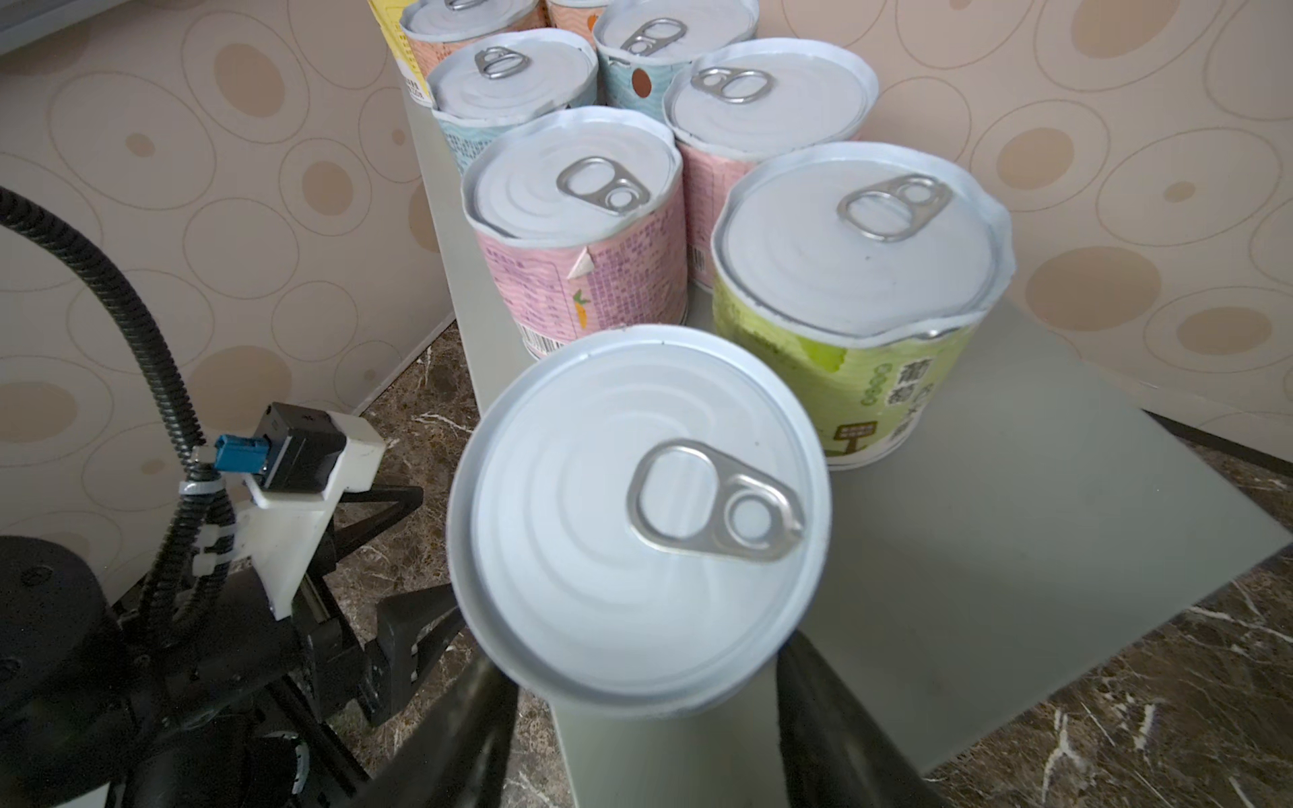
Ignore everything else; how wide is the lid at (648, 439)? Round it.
0.07 meters
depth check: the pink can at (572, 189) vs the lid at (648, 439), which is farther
the pink can
